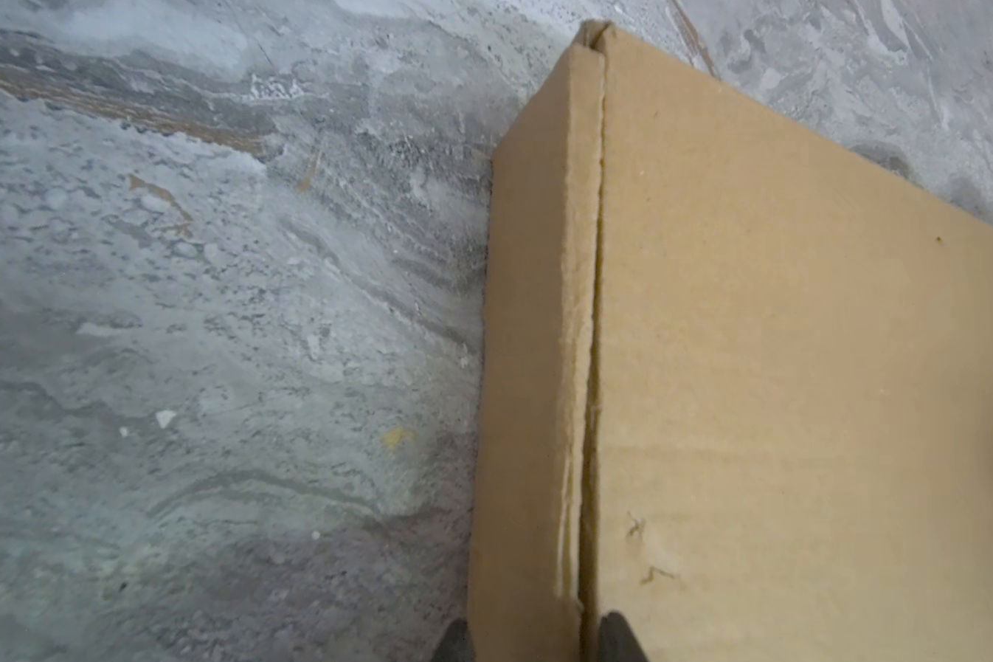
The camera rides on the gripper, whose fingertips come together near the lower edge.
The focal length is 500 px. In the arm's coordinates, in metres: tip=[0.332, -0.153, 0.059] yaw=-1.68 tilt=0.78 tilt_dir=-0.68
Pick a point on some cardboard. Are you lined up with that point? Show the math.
Cardboard: pixel (787, 463)
Going straight down, the gripper lands at: (523, 644)
Error right in the picture: about 0.072 m
Error up in the picture: about 0.031 m
Picture right, in the arm's axes = (cos(yaw), sin(yaw)) = (cos(-1.68), sin(-1.68)) = (-0.109, -0.994)
Picture up, in the arm's axes = (-sin(yaw), cos(yaw)) = (0.994, -0.109)
Move = error right * picture right + error up * picture up = 0.072 * (-0.109, -0.994) + 0.031 * (0.994, -0.109) = (0.023, -0.075) m
Target = tip + move = (0.332, -0.153) + (0.023, -0.075) = (0.355, -0.228) m
Length of the move = sqrt(0.023^2 + (-0.075)^2) = 0.078 m
Lined up (within 0.02 m)? 0.078 >= 0.02, so no
